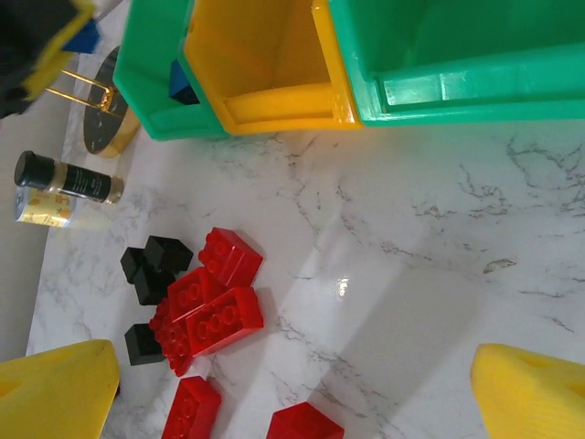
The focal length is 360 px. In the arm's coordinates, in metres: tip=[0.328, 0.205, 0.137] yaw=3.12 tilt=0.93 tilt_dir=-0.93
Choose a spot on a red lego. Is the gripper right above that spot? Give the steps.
Red lego: at (197, 401)
Spot straight below the gripper: (448, 339)
Gap right in the picture ≈ -0.179 m
Gap up in the picture ≈ -0.052 m
Picture right, in the arm's axes = (cos(yaw), sin(yaw)) = (cos(3.12), sin(3.12)) = (-1.000, 0.022)
Picture up, in the arm's axes = (-sin(yaw), cos(yaw)) = (-0.022, -1.000)
Move = gap right × picture right + gap up × picture up = -0.179 × (-1.000, 0.022) + (-0.052) × (-0.022, -1.000) = (0.180, 0.048) m
New position = tip + move = (0.328, 0.205) + (0.180, 0.048) = (0.508, 0.253) m
Length of the move = √(0.180² + 0.048²) = 0.186 m
Lined up (within 0.02 m)? 0.186 ≥ 0.02, so no
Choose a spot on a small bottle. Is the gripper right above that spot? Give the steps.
Small bottle: at (41, 173)
Spot straight below the gripper: (448, 339)
Gap right in the picture ≈ -0.377 m
Gap up in the picture ≈ 0.158 m
Picture right, in the arm's axes = (cos(yaw), sin(yaw)) = (cos(3.12), sin(3.12)) = (-1.000, 0.022)
Picture up, in the arm's axes = (-sin(yaw), cos(yaw)) = (-0.022, -1.000)
Move = gap right × picture right + gap up × picture up = -0.377 × (-1.000, 0.022) + 0.158 × (-0.022, -1.000) = (0.374, -0.166) m
New position = tip + move = (0.328, 0.205) + (0.374, -0.166) = (0.702, 0.039) m
Length of the move = √(0.374² + (-0.166)²) = 0.409 m
Lined up (within 0.02 m)? 0.409 ≥ 0.02, so no
